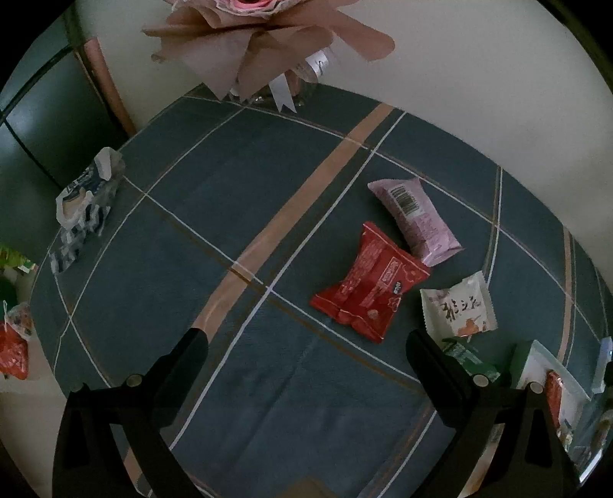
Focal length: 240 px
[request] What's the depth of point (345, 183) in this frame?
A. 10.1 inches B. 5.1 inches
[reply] A.
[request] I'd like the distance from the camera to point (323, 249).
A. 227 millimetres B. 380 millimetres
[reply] A.
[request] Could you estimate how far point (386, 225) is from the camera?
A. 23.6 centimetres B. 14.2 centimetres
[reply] A.
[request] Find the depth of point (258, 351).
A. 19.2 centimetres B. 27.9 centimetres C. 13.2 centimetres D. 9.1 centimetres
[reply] A.
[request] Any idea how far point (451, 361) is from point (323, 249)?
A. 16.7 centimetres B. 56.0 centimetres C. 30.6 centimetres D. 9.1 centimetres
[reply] A.
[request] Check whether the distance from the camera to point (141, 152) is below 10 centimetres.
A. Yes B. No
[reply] B.
